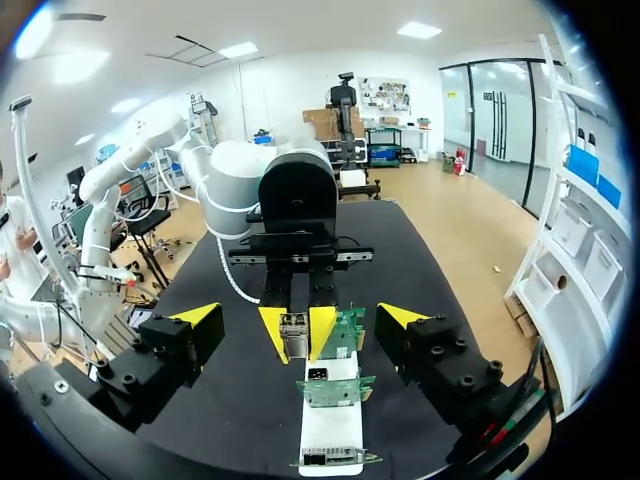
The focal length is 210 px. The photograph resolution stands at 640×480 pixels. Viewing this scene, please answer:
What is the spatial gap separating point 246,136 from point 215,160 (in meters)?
3.948

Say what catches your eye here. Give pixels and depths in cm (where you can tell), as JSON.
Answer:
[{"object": "module", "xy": [295, 335]}, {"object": "port boards", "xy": [337, 388], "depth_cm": 14.8}]

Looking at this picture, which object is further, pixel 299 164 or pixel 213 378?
pixel 213 378

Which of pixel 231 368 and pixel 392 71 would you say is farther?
pixel 392 71

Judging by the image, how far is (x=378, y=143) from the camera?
360.3cm

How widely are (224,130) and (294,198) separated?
4.239 metres

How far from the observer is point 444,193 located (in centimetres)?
242.3

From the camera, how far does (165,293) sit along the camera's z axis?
443 mm

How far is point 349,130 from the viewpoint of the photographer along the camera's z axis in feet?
7.091

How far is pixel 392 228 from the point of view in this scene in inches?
22.74

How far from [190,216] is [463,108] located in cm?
537.3

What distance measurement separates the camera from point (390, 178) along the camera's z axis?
9.977 feet

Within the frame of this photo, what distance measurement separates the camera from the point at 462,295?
3.635ft

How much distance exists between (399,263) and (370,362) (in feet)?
0.824

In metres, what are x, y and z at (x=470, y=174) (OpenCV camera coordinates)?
(3.132, -1.117, 3.029)

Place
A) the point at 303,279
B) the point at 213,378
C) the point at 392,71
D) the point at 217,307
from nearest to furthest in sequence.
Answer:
the point at 217,307, the point at 213,378, the point at 303,279, the point at 392,71

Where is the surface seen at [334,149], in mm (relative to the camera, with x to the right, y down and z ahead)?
(436, -1307, 3117)

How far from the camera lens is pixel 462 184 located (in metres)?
2.640
